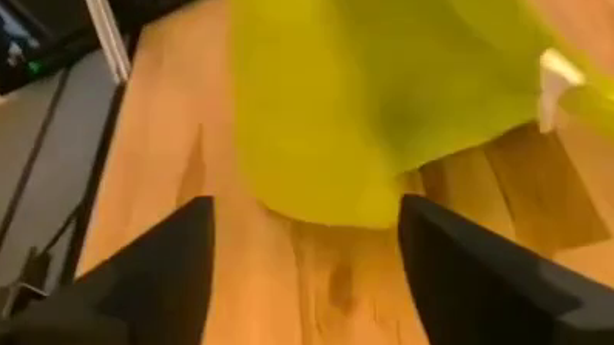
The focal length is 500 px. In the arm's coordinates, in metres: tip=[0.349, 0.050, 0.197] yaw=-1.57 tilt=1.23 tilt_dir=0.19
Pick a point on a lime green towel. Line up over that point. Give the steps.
Lime green towel: at (412, 107)
Spot straight below the gripper: below the picture
Offset right in the picture ≈ 0.018 m
Offset up in the picture ≈ 0.166 m
Picture right, in the arm's axes = (cos(yaw), sin(yaw)) = (cos(-1.57), sin(-1.57)) = (0.001, -1.000)
Picture up, in the arm's axes = (-sin(yaw), cos(yaw)) = (1.000, 0.001)
Move = offset right · picture right + offset up · picture up = 0.018 · (0.001, -1.000) + 0.166 · (1.000, 0.001) = (0.166, -0.018) m
Target = tip + move = (0.349, 0.050) + (0.166, -0.018) = (0.515, 0.032) m
Length of the move = √(0.166² + (-0.018)²) = 0.167 m
Lined up to begin with (within 0.02 m)? 0.167 ≥ 0.02, so no
